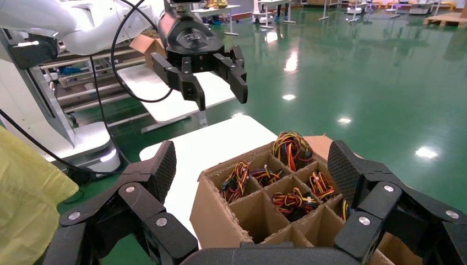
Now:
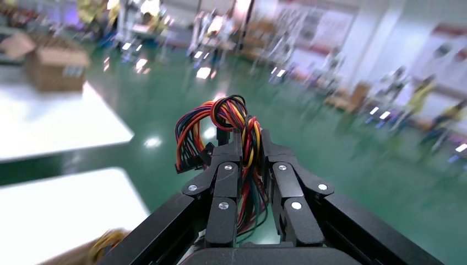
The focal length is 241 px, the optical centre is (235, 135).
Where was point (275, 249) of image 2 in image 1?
on the gripper
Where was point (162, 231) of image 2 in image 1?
on the gripper
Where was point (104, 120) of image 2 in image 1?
[216, 85]
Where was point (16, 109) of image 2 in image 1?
[155, 91]
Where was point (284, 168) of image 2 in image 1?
on the gripper
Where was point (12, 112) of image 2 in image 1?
[154, 93]
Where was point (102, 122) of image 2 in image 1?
[215, 87]
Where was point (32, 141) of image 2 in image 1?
[176, 108]
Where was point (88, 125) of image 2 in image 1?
[207, 90]
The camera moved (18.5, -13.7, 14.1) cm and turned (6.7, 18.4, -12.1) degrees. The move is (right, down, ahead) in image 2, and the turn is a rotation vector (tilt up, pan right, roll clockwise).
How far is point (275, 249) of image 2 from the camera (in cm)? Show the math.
Match in image 1: it moves with the camera, so can't triangulate
Estimated depth ~ 6.5 cm
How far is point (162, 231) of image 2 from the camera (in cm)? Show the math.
Match in image 1: it moves with the camera, so can't triangulate
Estimated depth ~ 7.8 cm
